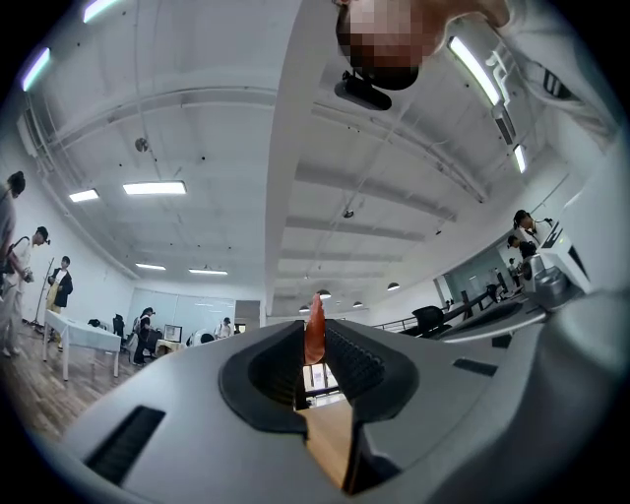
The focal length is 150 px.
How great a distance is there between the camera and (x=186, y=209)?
9.276 feet

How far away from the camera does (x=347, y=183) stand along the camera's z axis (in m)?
2.872

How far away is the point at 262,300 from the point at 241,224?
10.127ft

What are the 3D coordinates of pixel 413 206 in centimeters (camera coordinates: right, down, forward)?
(260.3, -114.4, 338.1)

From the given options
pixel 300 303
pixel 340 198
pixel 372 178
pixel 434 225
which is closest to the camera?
pixel 372 178

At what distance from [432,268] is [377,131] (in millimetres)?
5718

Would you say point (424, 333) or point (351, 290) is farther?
point (351, 290)

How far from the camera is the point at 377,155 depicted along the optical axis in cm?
222.2

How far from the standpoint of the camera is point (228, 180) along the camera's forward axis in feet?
8.192

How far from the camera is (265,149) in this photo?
6.976 ft

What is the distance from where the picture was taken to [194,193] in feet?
8.354

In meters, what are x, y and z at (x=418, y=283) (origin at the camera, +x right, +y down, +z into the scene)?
(4.551, 1.483, 5.616)

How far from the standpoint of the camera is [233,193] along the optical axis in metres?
2.775

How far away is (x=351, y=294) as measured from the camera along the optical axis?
818.3 centimetres

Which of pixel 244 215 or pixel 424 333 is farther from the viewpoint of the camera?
pixel 244 215

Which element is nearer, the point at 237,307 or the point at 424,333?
the point at 424,333

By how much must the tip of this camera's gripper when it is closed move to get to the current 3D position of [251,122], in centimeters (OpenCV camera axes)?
(-93.3, -194.2, 159.5)

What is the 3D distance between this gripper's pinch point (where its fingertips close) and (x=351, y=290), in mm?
8618

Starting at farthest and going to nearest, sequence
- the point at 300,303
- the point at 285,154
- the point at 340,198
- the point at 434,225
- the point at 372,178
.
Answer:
1. the point at 300,303
2. the point at 434,225
3. the point at 340,198
4. the point at 372,178
5. the point at 285,154

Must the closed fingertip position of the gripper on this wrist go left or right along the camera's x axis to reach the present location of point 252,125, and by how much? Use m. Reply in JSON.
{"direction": "left", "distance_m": 0.930}

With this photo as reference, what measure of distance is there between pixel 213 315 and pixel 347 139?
612.4cm

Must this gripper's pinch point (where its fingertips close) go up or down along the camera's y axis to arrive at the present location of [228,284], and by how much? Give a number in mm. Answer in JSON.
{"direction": "down", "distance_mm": 1252}

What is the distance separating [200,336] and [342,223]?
3.840 meters

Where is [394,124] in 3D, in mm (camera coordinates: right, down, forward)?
(1148, -1803, 1603)

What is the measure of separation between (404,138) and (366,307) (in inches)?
316.58

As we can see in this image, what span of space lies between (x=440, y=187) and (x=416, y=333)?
3.960 metres

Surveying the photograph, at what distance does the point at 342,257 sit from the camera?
5496 millimetres
